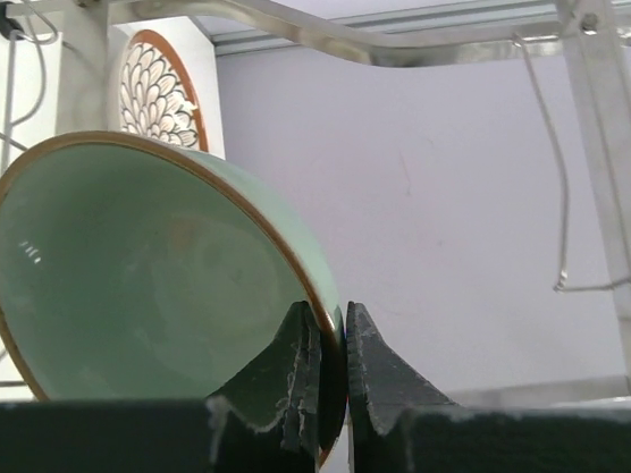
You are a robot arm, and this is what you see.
Query: Along the camera's depth axis, how much farther is the spot at pixel [305, 0] than the spot at pixel [368, 369]? A rough figure will do. Tell me briefly.
Result: Around 639 millimeters, I think.
Query: What is the depth value of the spot at pixel [300, 36]? A rough figure will do. Tell me briefly.
Result: I'd estimate 304 millimeters.
Query: How far would I have to move to get from the spot at pixel [14, 386] to the spot at pixel [300, 36] in a straight line? A rough figure will do. Tell me briefly.
Result: Around 274 millimeters, point to point.
Query: Camera distance of the spot at pixel [14, 386]? A rough figure will do. Tell me briefly.
Result: About 300 millimeters from the camera.
Query: how far away is the spot at pixel [300, 192] from the camera in this shot
A rough figure will do. Tell me briefly.
Result: Somewhere near 842 millimeters.
Query: Which is nearer to the camera, would you say: the spot at pixel [341, 77] or the spot at pixel [158, 35]? Tell me briefly.
Result: The spot at pixel [158, 35] is closer.
Query: how far between the spot at pixel [368, 369] and the spot at pixel [158, 35]
A rough figure will do. Tell me briefly.
Result: That's roughly 484 millimeters.
